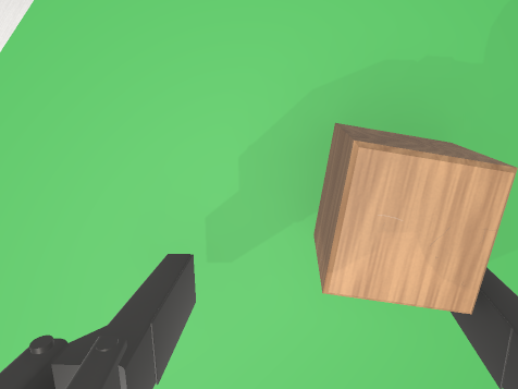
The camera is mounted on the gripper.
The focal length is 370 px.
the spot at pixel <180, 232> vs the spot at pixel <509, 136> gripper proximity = spot at pixel <180, 232>
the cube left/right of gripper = right
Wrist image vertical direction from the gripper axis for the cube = up
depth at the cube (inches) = 4
